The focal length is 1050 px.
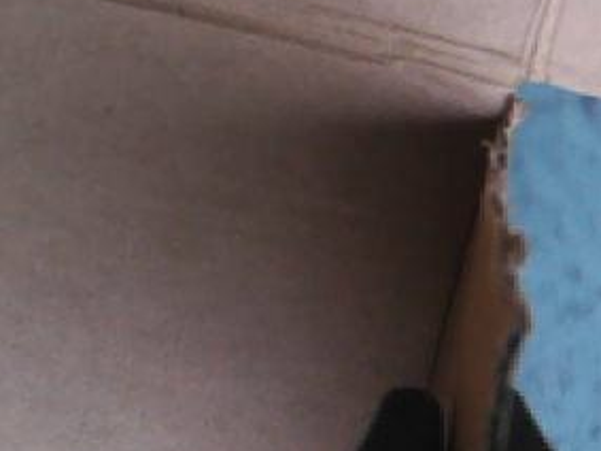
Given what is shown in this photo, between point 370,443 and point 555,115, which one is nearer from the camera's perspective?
point 370,443

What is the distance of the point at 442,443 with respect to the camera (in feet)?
0.348

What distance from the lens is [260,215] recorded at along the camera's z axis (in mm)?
161

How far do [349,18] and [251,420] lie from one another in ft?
0.217

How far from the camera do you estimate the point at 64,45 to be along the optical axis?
0.490ft

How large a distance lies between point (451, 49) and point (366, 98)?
1.5 centimetres

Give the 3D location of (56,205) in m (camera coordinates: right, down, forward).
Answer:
(-0.035, -0.003, 0.157)

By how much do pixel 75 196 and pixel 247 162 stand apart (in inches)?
0.97

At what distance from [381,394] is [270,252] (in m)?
0.032

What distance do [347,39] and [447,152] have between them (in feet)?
0.078

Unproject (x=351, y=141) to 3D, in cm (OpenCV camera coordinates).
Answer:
(0.8, -1.3, 15.9)

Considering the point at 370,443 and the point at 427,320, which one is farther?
the point at 427,320

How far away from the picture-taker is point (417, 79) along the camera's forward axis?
15.7 cm

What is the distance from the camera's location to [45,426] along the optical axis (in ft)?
0.551

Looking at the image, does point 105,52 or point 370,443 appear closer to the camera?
point 370,443

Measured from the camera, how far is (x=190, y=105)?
0.505 ft

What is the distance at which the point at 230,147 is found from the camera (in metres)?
0.157

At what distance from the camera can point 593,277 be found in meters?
0.169

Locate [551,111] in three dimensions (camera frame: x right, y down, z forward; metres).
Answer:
(0.039, -0.018, 0.159)

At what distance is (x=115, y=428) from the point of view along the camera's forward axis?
0.170 meters

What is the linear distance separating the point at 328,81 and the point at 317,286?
0.033 metres
